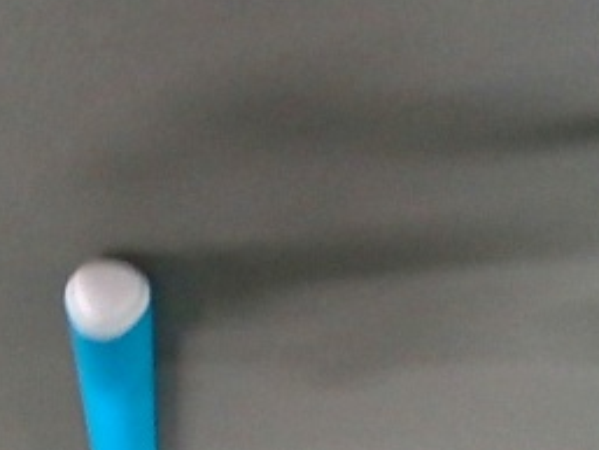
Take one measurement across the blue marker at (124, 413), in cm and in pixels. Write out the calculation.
Actual size ≈ 1.4 cm
Edge pixels: (84, 416), (154, 412)
Size in pixels = √((154 − 84)² + (416 − 412)²) = 70 px
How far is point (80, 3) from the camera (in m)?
0.119
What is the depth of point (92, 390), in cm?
17.8
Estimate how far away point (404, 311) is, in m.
0.167
